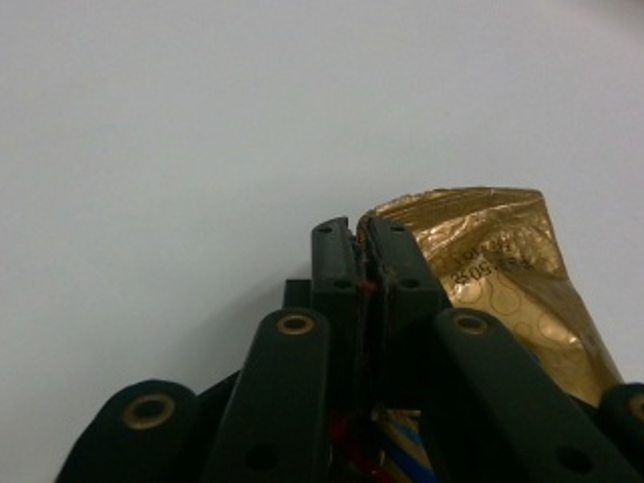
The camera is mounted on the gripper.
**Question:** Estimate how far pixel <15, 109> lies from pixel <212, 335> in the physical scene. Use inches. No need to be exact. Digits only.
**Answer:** 6

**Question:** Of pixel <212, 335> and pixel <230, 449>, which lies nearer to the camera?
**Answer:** pixel <230, 449>

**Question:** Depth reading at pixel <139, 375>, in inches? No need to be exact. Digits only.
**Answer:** 5

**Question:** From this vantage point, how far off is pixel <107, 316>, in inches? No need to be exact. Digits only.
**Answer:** 6

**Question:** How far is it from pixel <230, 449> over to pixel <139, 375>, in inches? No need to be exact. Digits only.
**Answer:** 4

